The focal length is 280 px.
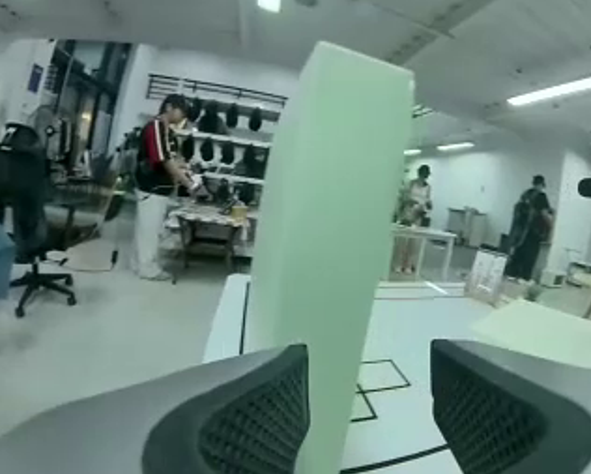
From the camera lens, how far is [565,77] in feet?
6.81

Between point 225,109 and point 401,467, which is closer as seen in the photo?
point 401,467

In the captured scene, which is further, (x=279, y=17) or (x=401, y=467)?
(x=279, y=17)

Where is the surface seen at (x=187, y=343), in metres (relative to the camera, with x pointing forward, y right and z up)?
(1.787, -0.697, -0.677)

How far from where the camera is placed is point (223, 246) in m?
2.90

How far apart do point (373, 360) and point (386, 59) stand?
12.827ft

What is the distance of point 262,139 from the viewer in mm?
3128

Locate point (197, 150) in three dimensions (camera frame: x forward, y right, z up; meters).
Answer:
(3.116, -1.126, 0.940)

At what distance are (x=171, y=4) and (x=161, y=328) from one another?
11.181 feet

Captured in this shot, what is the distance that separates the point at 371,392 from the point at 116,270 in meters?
2.98

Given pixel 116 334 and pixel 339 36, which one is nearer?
pixel 116 334

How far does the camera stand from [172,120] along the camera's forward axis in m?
2.38

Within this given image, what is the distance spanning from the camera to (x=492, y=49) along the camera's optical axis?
2202 millimetres

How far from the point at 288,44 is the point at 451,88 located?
2535mm

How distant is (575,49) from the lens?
1572 millimetres

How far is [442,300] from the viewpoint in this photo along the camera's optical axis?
0.67 metres

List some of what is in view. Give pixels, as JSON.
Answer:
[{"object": "green board", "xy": [341, 240]}]

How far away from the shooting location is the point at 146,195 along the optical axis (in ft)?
7.87
